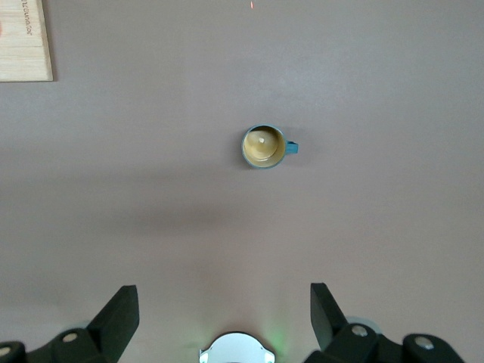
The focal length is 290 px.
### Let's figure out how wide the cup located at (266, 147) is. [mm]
91 mm

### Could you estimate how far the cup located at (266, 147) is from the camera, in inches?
24.2 in

